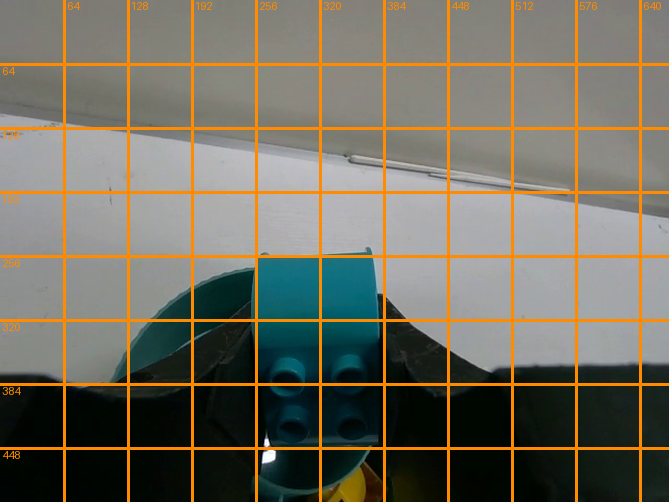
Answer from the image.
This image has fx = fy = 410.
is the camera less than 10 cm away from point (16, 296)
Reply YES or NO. NO
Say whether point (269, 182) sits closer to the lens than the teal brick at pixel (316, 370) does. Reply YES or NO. NO
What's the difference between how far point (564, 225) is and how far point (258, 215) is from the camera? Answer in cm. Around 15.5 cm
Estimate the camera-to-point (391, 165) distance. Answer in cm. Around 45.1 cm
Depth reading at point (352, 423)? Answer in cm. Around 11.1 cm
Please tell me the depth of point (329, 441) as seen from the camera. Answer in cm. Around 11.3 cm
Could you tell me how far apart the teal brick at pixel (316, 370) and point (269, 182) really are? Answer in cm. Around 28.3 cm
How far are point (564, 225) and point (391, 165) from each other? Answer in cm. Around 23.3 cm
